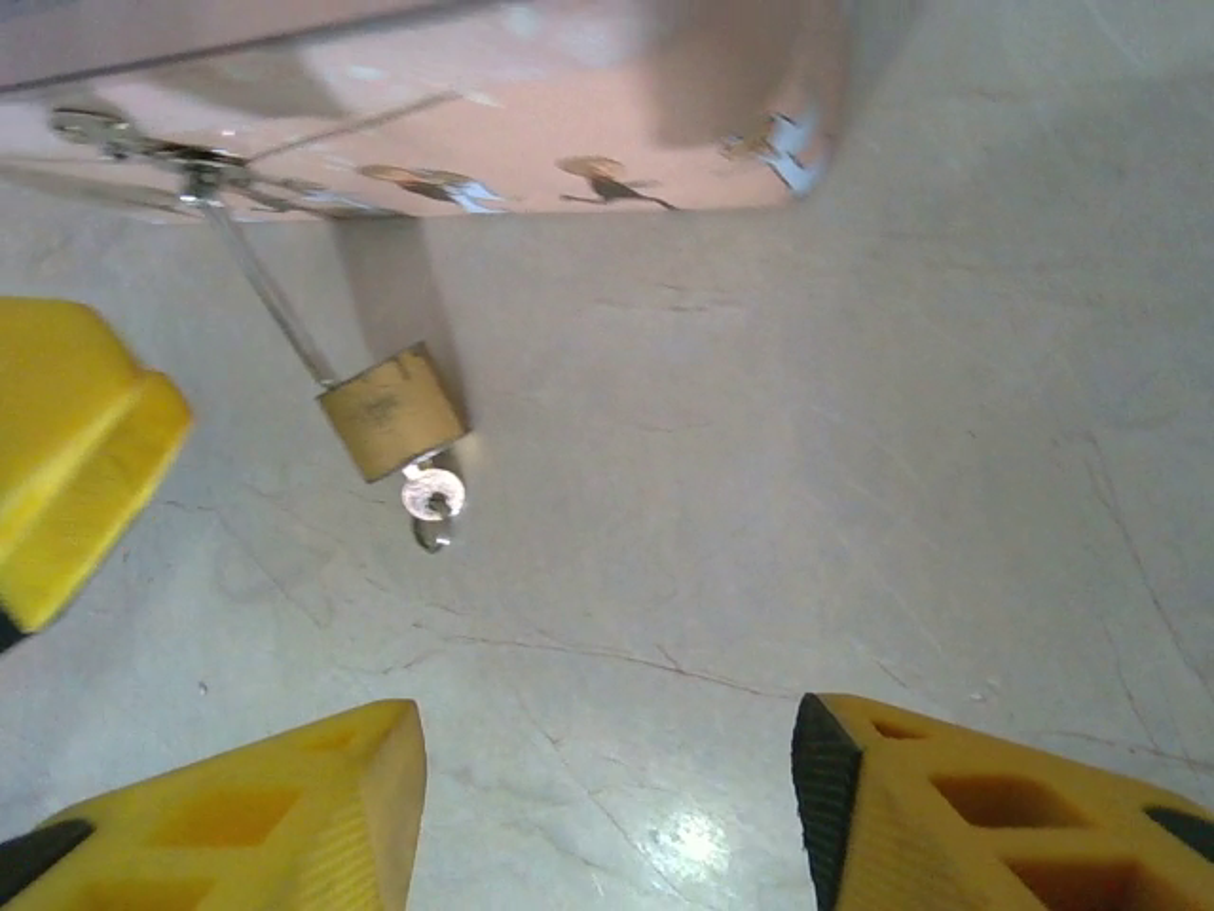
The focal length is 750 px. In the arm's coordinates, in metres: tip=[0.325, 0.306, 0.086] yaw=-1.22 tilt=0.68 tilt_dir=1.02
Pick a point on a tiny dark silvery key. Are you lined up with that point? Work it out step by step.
Tiny dark silvery key: at (433, 503)
Spot straight below the gripper: (764, 640)
Error right in the image: about -0.087 m
Error up in the image: about 0.030 m
Image right, in the arm's axes = (cos(yaw), sin(yaw)) = (cos(-1.22), sin(-1.22)) = (0.344, -0.939)
Image up, in the arm's axes = (-sin(yaw), cos(yaw)) = (0.939, 0.344)
Move = error right * image right + error up * image up = -0.087 * (0.344, -0.939) + 0.030 * (0.939, 0.344) = (-0.002, 0.092) m
New position = tip + move = (0.325, 0.306) + (-0.002, 0.092) = (0.323, 0.398) m
Length of the move = sqrt((-0.002)^2 + 0.092^2) = 0.092 m
Lined up (within 0.02 m)? 0.092 >= 0.02, so no
